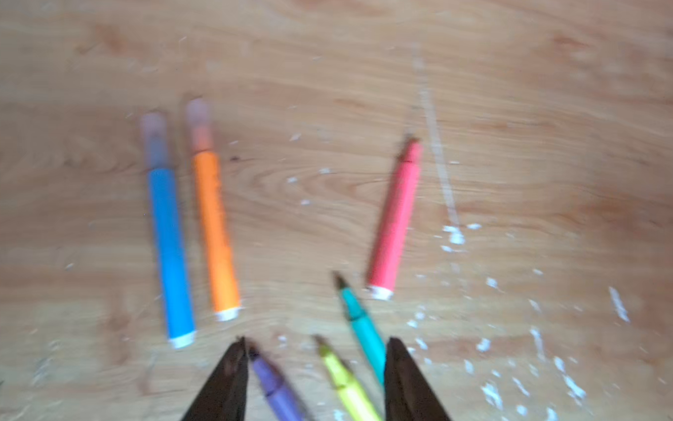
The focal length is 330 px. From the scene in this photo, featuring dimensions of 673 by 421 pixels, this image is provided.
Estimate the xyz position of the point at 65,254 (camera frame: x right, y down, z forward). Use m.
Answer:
(-0.159, 0.024, 0.186)

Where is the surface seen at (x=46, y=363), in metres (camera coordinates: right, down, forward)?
(-0.157, 0.077, 0.177)

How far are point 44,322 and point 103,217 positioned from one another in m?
0.059

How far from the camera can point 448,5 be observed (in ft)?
1.088

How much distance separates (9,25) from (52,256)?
147mm

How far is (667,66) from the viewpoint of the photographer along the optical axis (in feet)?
1.460

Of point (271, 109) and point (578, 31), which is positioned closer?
point (271, 109)

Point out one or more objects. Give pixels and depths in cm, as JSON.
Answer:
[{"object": "translucent pen cap", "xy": [153, 137], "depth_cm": 20.9}, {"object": "orange pen", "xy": [216, 222], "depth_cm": 20.8}, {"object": "blue pen", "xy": [169, 243], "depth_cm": 19.6}]

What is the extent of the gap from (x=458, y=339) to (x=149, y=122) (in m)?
0.267

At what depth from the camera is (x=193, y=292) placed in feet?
0.684

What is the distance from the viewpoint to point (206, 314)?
0.210 metres

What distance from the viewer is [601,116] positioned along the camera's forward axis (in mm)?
378

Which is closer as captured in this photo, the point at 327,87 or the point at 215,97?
the point at 215,97

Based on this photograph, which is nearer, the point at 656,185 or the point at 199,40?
the point at 199,40

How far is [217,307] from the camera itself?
0.202m

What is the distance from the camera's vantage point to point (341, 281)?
9.59 inches

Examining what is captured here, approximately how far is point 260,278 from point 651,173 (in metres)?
0.431

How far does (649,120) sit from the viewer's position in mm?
408
